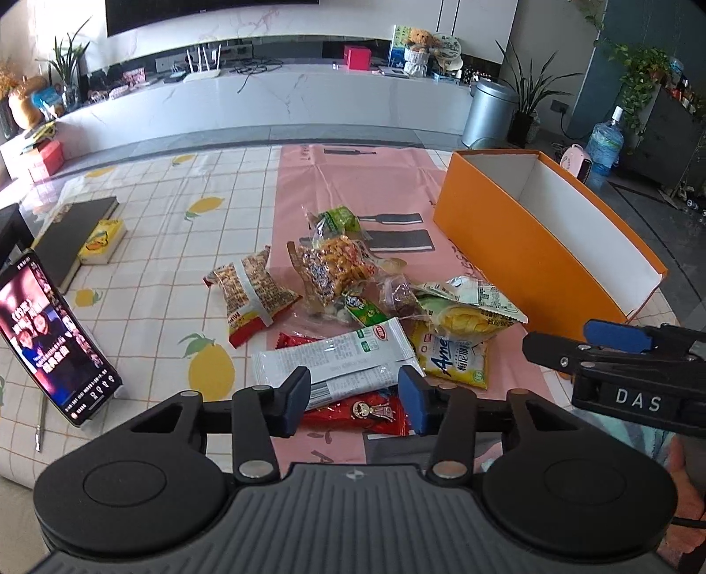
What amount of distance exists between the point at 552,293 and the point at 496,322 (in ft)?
0.330

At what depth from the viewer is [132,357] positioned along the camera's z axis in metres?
0.283

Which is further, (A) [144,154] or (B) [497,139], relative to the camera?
(B) [497,139]

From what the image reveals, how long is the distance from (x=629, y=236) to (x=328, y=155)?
1.722 feet

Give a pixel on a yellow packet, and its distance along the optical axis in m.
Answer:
[455, 360], 0.308 m

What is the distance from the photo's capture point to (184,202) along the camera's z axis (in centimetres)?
45.0

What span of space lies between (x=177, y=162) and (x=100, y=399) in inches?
18.71

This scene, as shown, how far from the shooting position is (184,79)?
1.296 m

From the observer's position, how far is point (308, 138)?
4.861ft

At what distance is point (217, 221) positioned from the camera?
16.76 inches

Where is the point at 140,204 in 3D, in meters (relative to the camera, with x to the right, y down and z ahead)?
(-0.351, -0.148, 0.442)

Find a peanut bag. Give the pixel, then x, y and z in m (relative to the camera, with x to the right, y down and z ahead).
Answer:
(252,292), at (-0.097, -0.003, 0.302)

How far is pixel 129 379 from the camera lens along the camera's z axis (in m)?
0.268

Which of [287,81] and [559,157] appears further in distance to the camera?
[559,157]

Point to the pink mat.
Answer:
[353,186]

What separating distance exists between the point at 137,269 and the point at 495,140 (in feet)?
5.929

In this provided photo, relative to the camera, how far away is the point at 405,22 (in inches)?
53.88

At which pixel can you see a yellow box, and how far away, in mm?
[104,241], 356 mm

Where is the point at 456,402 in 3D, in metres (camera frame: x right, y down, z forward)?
(0.030, 0.032, 0.091)

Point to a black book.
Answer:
[75,239]

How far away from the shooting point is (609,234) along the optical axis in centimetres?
38.4

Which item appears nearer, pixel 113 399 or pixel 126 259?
pixel 113 399

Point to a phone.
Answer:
[53, 340]
